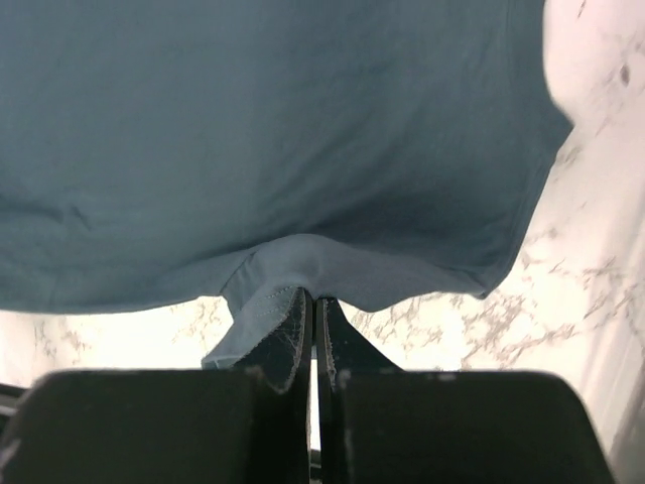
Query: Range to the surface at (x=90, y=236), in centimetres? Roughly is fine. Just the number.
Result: 40
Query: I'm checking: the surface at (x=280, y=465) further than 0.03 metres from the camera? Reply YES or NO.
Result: YES
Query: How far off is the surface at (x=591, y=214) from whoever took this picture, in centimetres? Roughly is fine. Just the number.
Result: 30
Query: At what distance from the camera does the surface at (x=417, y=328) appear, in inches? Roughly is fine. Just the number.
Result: 14
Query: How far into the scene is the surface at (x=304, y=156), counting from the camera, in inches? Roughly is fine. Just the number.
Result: 13
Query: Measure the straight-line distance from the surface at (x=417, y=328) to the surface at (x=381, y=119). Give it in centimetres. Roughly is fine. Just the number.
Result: 18
